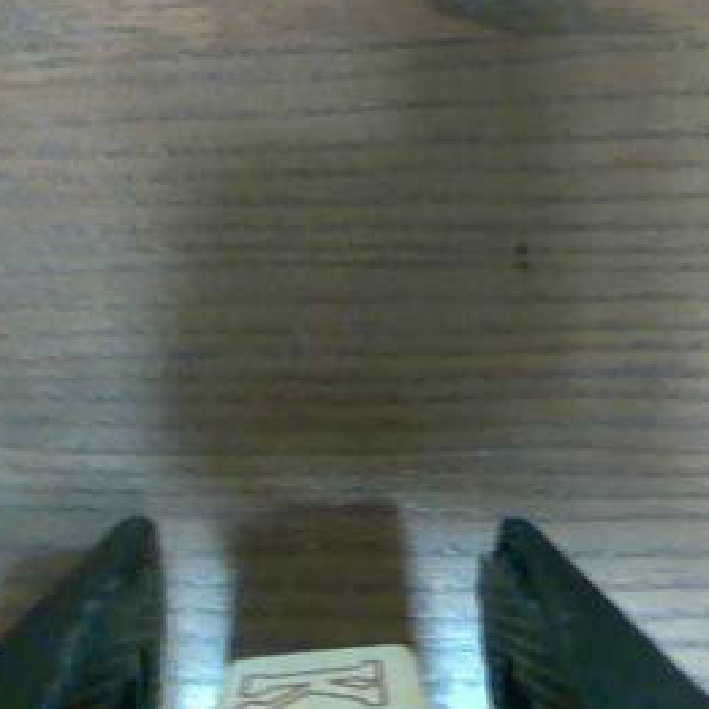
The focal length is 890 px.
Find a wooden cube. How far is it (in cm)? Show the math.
Position in the image: (330, 696)
Opposite edges: (221, 696), (425, 696)
Apparent size = 425 - 221 = 204 px
Physical size ≈ 2.8 cm
Depth = focal length * physical size / apparent size = 890 * 2.8 / 204 = 12.2 cm
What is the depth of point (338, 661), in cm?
13.1
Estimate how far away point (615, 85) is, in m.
0.143
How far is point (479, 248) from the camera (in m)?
0.141
